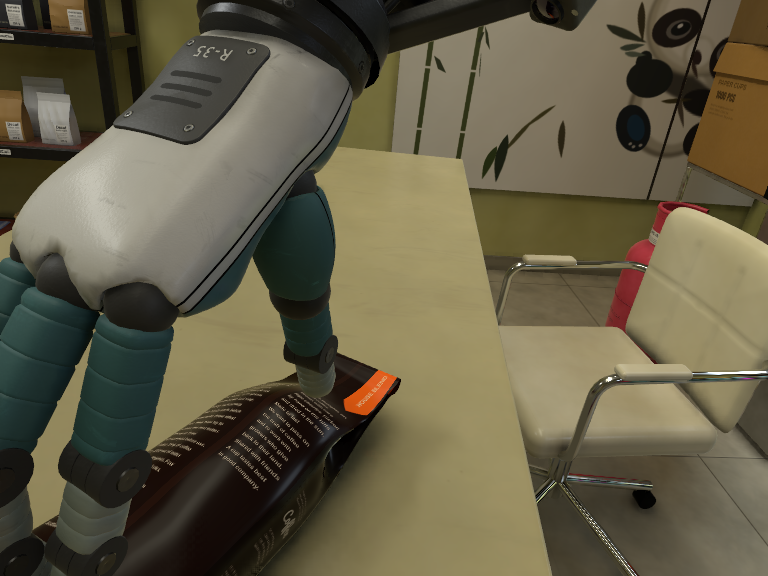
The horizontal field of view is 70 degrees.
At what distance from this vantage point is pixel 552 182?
8.771 feet

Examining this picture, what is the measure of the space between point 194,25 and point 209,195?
2543mm

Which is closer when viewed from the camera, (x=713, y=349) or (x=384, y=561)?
(x=384, y=561)

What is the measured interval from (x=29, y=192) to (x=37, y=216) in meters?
2.958

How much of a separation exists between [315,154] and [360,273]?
665 millimetres

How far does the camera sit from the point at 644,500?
4.947 feet

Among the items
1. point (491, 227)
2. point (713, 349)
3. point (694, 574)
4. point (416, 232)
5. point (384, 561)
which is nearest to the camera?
point (384, 561)

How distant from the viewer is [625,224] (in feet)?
9.276

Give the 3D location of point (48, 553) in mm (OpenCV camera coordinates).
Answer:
(-87, 69, 142)

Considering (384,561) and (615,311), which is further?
(615,311)

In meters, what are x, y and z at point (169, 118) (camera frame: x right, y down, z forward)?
(-0.058, -0.046, 0.149)

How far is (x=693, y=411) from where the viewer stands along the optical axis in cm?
118.5

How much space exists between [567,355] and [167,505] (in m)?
1.159

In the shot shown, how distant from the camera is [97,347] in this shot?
0.130m

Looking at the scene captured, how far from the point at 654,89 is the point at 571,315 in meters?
1.094

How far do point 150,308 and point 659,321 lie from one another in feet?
4.743

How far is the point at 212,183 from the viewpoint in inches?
5.47

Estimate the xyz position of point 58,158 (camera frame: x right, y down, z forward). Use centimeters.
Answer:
(-128.7, -51.2, 217.0)

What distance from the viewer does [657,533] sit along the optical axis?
145.7cm

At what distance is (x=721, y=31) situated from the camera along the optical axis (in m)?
2.398

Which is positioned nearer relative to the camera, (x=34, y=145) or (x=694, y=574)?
(x=694, y=574)

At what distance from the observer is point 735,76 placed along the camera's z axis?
204.1 cm

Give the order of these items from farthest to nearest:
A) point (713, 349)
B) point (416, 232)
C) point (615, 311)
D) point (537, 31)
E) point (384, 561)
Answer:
point (537, 31)
point (615, 311)
point (713, 349)
point (416, 232)
point (384, 561)
